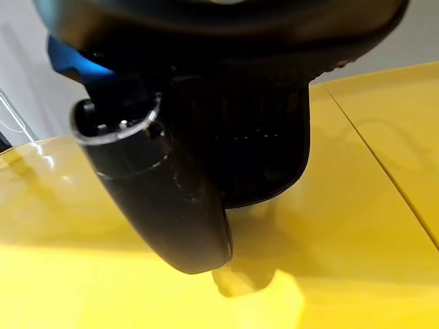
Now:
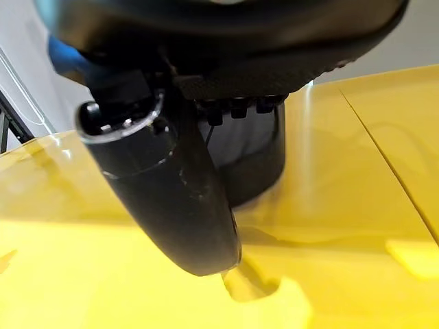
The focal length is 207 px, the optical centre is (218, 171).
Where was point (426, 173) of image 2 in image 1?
[418, 168]
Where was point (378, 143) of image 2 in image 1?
[367, 140]
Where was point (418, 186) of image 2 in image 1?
[410, 182]
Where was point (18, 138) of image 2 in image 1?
out of view
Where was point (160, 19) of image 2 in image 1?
on the gripper
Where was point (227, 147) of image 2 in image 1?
moved
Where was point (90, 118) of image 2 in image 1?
on the gripper
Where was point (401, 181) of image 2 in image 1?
[393, 178]
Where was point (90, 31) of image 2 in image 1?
on the gripper
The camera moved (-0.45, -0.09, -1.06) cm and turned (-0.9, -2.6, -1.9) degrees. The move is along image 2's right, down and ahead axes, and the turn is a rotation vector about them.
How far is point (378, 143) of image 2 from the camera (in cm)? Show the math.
Same point in image 1: (367, 140)
Lens distortion: small
Corrected for the turn = (367, 140) rotated by (0.9, 2.6, 1.9) degrees = (383, 141)
Parallax in x = 383 - 378 = 5 px, too small to triangulate
Depth ≈ 18.4 cm
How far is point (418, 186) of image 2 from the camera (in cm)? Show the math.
Same point in image 1: (410, 182)
Lens distortion: small
Corrected for the turn = (410, 182) rotated by (0.9, 2.6, 1.9) degrees = (428, 186)
Parallax in x = 428 - 418 = 10 px
Pixels from centre = 428 - 218 = 210 px
Depth = (focal length * move right - pixels from centre * move ahead) / parallax = (207 * (-0.45) - 210 * (-1.06)) / 10 = (-93.15 - (-222.6)) / 10 = 129.45 / 10 = 12.9 cm
